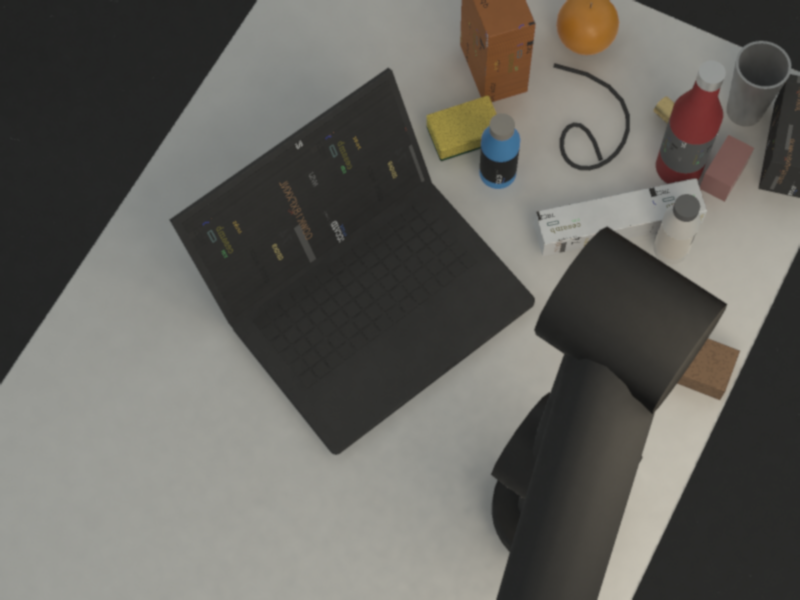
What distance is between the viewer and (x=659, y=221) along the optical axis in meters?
1.748

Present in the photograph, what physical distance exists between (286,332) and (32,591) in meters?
0.419

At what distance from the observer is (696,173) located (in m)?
1.774

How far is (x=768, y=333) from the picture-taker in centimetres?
253.5

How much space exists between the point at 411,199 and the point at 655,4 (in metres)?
1.202

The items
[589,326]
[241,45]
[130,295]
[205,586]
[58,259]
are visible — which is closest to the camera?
[589,326]

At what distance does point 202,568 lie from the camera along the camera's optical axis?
64.41 inches

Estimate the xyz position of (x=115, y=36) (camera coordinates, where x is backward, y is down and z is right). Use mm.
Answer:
(-2792, -516, -557)

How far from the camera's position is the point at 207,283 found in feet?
5.485

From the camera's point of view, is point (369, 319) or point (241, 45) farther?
point (241, 45)

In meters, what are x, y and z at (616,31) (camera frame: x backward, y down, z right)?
(-1.836, -0.345, 0.279)

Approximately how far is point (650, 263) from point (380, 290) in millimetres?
650

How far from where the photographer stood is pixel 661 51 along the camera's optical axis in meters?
1.876

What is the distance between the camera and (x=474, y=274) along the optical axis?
1.751 metres

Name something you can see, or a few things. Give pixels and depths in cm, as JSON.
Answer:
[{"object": "bottle", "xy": [499, 152], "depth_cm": 172.1}, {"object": "sponge", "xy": [460, 127], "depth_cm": 180.6}]

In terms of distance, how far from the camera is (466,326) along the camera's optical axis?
67.96 inches

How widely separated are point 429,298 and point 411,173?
0.159 m

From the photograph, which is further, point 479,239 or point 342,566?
point 479,239
